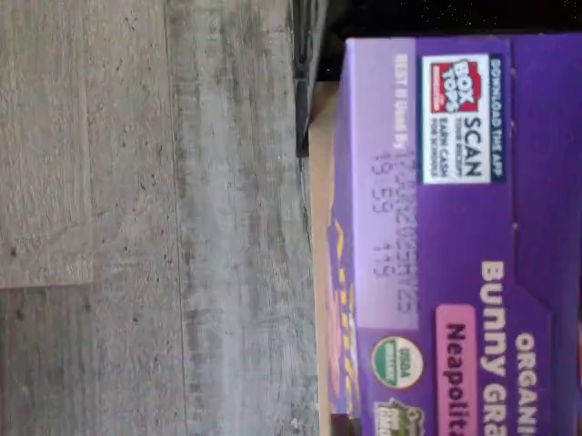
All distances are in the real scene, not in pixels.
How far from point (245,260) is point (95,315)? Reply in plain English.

Taking depth into account, point (95,315) and point (245,260) are 0.107 metres apart.

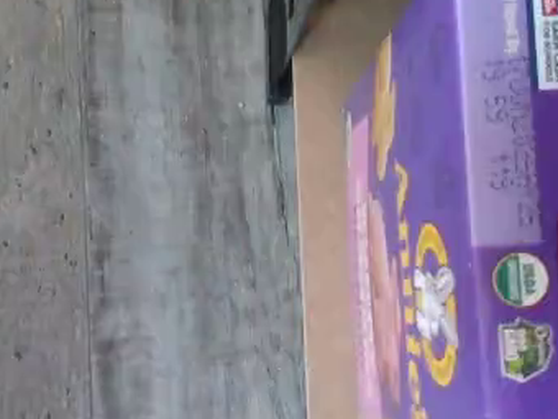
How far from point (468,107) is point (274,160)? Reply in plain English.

Taking depth into account, point (274,160) and point (468,107) are 0.275 metres apart.

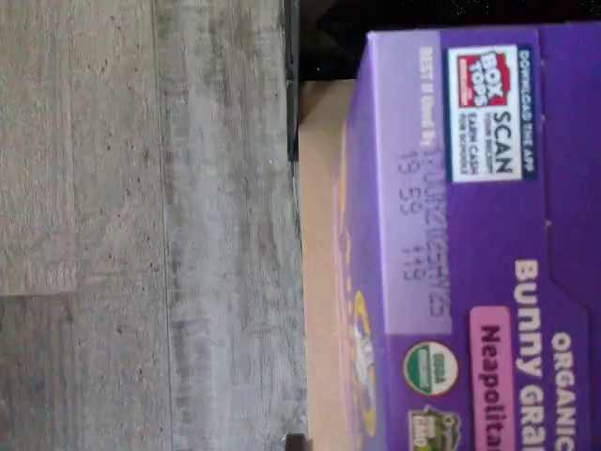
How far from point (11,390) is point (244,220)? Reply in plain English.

Taking depth into account, point (244,220) and point (11,390) are 0.184 metres apart.

